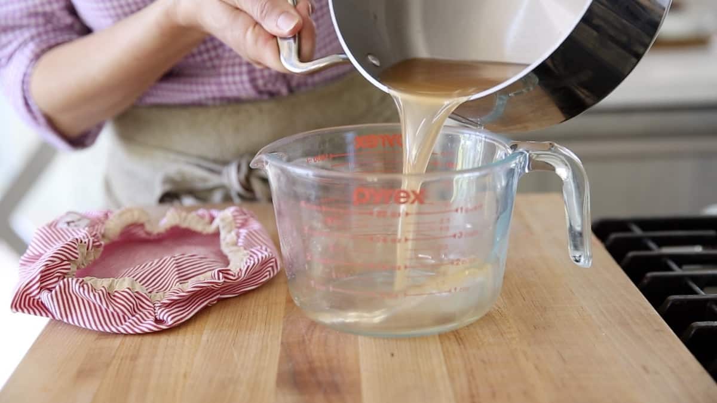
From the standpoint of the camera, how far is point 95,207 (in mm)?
1693

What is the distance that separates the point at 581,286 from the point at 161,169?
64cm

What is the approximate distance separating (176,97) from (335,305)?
0.54 meters

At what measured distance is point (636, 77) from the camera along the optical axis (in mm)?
1633

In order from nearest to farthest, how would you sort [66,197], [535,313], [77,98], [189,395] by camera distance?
[189,395], [535,313], [77,98], [66,197]

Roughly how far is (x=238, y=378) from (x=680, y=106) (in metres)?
1.35

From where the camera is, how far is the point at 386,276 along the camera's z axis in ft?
2.08

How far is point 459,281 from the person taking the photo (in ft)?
2.08

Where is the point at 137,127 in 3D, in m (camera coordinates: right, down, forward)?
(-0.33, -0.11, 1.10)

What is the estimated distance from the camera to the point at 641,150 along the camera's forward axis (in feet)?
5.37

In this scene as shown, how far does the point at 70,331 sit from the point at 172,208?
0.74 ft

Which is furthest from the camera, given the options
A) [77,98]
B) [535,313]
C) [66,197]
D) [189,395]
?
[66,197]

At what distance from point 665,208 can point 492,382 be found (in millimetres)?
1331

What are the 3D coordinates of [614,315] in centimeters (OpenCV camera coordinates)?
(23, 10, 66)

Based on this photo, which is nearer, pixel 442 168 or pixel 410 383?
pixel 410 383

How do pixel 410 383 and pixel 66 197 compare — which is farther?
pixel 66 197

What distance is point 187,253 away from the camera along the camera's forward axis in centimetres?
76

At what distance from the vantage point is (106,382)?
0.58m

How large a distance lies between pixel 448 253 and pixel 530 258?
0.62 ft

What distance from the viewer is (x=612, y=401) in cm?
54

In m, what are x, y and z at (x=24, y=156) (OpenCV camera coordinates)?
(-0.73, -0.10, 1.59)

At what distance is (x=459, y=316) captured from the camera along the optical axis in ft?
2.06

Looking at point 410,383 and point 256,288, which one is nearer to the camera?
point 410,383
